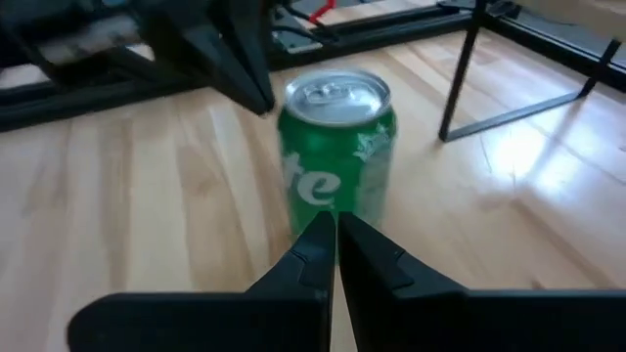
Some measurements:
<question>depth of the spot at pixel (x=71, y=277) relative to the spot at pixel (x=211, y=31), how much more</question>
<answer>The spot at pixel (x=71, y=277) sits 5.4 centimetres further back.</answer>
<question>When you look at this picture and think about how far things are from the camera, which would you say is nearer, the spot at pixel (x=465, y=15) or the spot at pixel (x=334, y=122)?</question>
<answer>The spot at pixel (x=334, y=122) is in front.</answer>
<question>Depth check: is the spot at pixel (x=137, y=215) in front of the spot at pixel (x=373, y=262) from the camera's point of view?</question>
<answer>no</answer>
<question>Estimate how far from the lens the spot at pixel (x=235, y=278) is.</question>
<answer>Looks like 22.4 centimetres.</answer>
